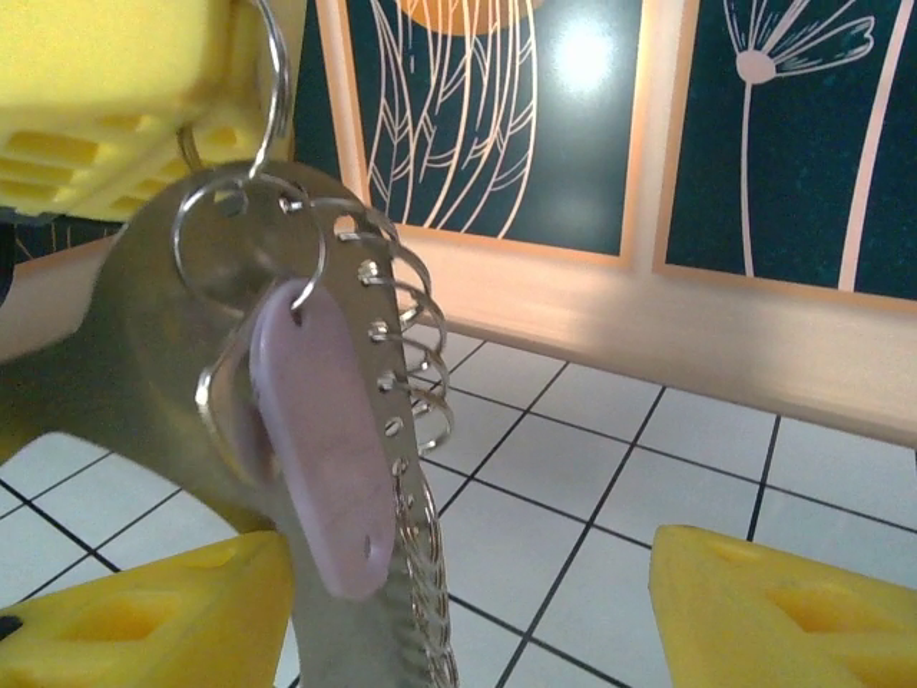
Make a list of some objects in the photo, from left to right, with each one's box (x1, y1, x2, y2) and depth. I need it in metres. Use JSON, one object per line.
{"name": "metal key ring", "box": [178, 0, 291, 181], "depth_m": 0.075}
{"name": "framed botanical picture", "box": [297, 0, 646, 262], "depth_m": 0.542}
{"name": "framed botanical picture", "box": [656, 0, 917, 310], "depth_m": 0.431}

